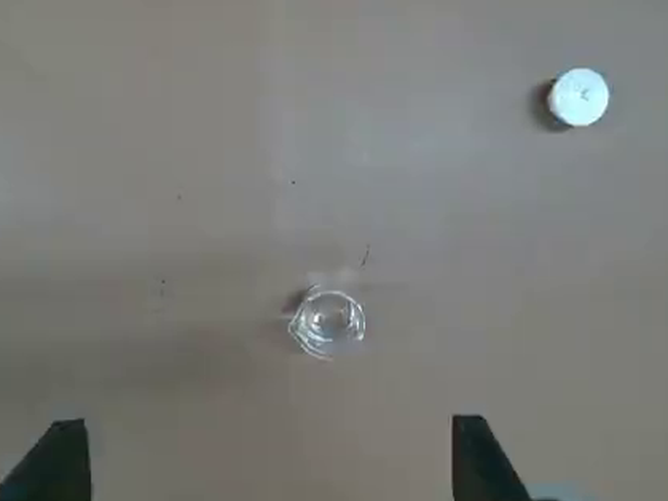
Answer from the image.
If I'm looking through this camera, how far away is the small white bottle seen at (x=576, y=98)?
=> Roughly 21.9 inches.
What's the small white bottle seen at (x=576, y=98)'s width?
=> 2.3 inches or so.
